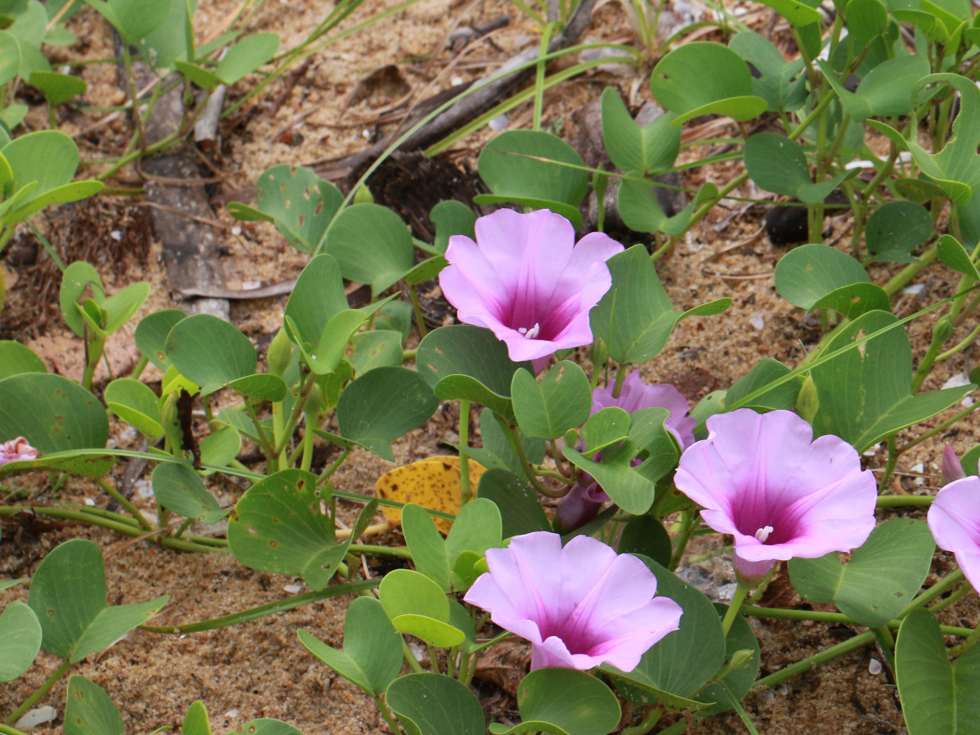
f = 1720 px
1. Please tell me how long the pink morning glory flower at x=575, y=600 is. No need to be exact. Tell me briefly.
6 cm.
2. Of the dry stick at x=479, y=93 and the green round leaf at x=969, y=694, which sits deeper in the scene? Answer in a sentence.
That's the dry stick.
